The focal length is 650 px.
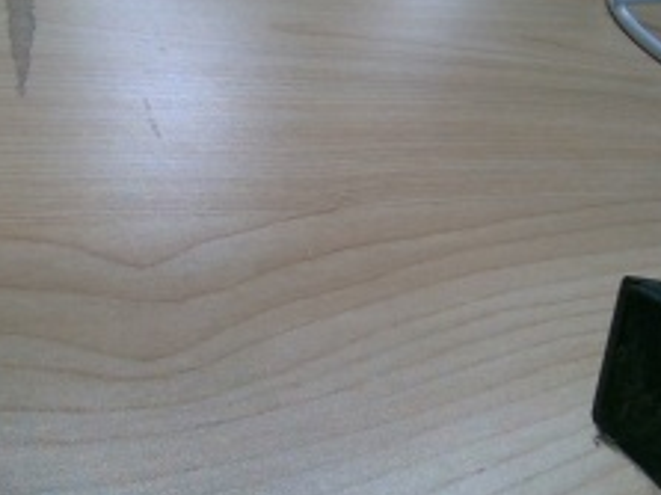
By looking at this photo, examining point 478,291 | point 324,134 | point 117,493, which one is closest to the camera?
point 117,493

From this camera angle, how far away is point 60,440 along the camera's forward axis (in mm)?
109

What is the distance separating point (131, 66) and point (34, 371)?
11.1cm

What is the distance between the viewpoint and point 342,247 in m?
0.167

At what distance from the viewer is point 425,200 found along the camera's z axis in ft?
0.631

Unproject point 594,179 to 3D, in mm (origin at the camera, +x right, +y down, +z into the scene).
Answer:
(84, -22, 228)

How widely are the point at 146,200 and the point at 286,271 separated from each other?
3.9 cm

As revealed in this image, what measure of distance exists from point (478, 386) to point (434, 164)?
0.079 meters

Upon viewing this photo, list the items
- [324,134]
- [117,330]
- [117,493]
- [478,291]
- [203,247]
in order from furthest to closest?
1. [324,134]
2. [478,291]
3. [203,247]
4. [117,330]
5. [117,493]

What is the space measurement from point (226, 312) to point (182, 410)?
27 millimetres

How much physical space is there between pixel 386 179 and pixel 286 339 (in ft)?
0.230

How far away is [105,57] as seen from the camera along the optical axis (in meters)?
0.191

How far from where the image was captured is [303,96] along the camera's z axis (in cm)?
21.0

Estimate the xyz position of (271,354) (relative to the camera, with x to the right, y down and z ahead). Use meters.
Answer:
(-0.013, 0.023, 0.137)

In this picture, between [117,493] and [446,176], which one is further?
[446,176]

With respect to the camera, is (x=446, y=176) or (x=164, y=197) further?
(x=446, y=176)

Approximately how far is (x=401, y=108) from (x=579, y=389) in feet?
0.349

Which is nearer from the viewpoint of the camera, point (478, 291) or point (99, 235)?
point (99, 235)

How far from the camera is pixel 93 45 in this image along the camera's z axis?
19.4 cm

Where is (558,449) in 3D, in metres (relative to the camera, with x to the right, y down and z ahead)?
(0.048, 0.044, 0.146)

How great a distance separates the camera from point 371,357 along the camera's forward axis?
14.6cm

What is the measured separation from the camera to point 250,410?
12.6 centimetres

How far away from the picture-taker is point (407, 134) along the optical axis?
8.39 inches
